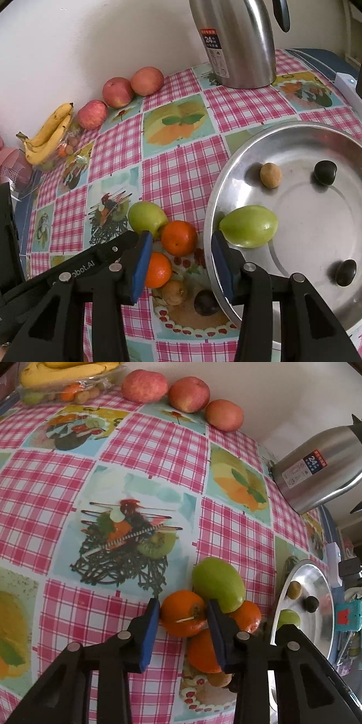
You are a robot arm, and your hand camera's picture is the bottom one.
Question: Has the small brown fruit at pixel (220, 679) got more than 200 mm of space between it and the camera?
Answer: no

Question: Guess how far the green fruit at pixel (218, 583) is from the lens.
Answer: 128 mm

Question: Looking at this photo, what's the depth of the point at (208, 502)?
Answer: 192 mm

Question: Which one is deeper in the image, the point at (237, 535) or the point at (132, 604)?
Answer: the point at (237, 535)

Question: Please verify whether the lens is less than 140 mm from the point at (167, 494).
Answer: no

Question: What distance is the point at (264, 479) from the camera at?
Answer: 272 mm

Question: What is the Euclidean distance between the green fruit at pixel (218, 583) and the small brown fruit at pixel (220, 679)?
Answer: 88 mm

